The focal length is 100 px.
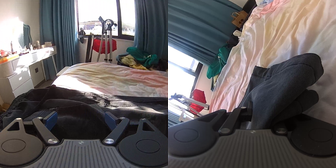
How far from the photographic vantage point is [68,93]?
332 millimetres

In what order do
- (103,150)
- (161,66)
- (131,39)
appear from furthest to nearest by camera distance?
(131,39)
(161,66)
(103,150)

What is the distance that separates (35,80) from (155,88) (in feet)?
6.262

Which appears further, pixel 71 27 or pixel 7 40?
pixel 71 27

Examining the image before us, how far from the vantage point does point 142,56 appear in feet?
4.439

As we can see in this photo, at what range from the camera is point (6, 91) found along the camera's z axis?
0.876 m

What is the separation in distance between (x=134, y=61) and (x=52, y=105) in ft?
4.849

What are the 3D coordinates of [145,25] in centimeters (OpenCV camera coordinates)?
(109.2, -106.6, 122.3)

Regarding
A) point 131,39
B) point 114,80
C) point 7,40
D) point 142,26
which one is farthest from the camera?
point 131,39

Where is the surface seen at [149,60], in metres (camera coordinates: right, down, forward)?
(1.009, -0.378, 1.205)

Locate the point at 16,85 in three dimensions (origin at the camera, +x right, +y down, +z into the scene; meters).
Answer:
(-0.761, 0.002, 0.892)

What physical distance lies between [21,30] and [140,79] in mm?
1714

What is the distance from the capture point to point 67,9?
1.395 meters

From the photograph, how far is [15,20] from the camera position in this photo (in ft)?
3.142

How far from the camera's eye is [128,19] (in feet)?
4.668

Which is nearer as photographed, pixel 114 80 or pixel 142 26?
pixel 114 80

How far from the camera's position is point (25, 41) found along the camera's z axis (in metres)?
1.284

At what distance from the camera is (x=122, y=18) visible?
1455mm

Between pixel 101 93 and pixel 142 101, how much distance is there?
180mm

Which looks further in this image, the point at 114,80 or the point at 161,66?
the point at 161,66

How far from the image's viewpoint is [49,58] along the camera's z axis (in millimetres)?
1869

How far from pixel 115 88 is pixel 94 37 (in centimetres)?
155.5

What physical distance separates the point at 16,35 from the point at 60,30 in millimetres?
848
